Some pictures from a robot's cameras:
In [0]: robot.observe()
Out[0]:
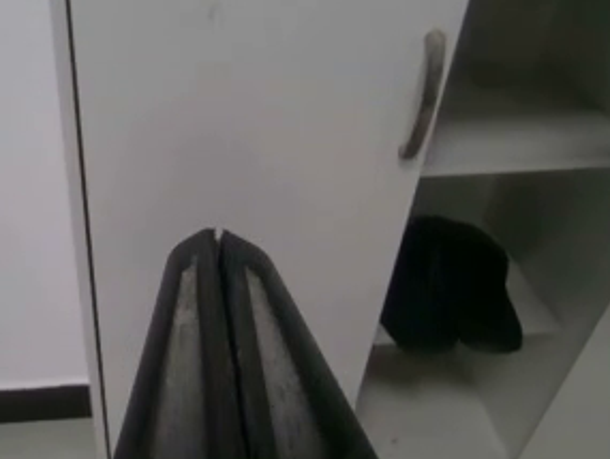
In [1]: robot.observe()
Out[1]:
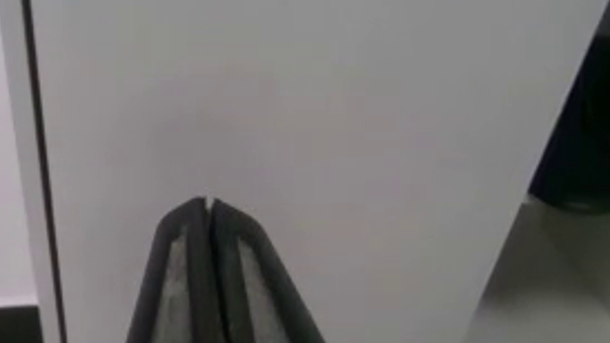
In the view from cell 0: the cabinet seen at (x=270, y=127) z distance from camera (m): 0.552
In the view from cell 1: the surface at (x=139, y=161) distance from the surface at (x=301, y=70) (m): 0.092
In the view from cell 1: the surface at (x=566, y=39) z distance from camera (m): 0.403
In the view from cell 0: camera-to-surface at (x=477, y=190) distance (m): 1.078
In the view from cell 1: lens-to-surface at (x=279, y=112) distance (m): 0.379
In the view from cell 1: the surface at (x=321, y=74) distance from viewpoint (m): 0.374
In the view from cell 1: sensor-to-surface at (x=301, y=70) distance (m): 0.368
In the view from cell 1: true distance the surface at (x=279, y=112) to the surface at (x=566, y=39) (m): 0.145
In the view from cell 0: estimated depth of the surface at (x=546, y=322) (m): 0.946
